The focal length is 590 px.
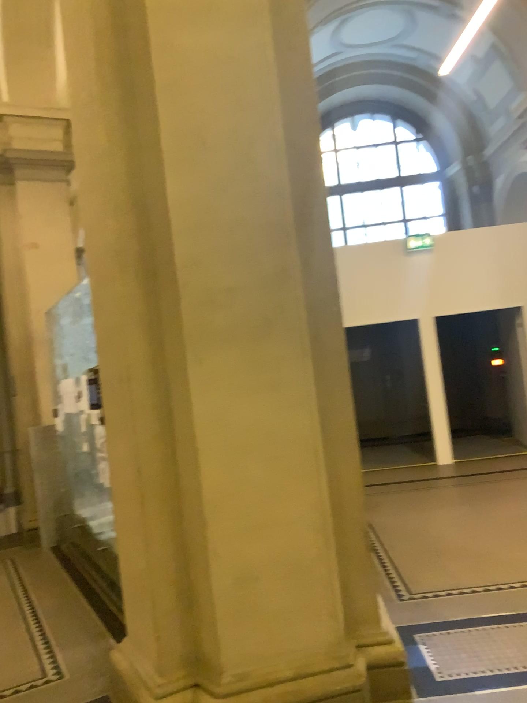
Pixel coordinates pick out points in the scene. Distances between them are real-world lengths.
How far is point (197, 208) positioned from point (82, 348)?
2.05 meters

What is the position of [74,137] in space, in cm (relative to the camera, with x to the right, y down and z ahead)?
(-98, -107, 305)

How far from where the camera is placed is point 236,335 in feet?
8.56

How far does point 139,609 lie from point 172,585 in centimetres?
19

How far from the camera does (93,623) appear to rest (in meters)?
3.89

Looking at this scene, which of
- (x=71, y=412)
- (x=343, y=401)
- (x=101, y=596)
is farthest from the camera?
(x=71, y=412)

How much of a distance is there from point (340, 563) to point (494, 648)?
1010mm

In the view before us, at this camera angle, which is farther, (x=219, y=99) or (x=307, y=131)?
(x=307, y=131)

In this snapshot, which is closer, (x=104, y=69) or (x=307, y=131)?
(x=104, y=69)

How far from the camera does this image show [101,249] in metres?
2.72

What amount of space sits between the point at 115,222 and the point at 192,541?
1458 mm

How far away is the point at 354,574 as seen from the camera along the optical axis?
9.12ft

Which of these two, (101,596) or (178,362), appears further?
(101,596)

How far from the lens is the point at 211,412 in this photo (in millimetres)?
2564

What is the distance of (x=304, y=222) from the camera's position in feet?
9.33

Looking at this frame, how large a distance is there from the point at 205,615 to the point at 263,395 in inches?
38.4

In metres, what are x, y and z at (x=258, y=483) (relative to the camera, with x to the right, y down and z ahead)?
(-0.02, 0.62, 2.59)

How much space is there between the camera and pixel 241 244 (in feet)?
8.64

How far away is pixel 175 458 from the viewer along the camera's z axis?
2.64 metres

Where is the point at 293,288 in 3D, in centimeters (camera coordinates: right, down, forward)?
(15, -26, 270)

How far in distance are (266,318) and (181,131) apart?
91 cm

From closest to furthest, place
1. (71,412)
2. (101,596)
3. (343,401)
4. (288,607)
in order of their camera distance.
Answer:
(288,607)
(343,401)
(101,596)
(71,412)

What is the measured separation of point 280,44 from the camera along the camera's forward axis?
2.86 m
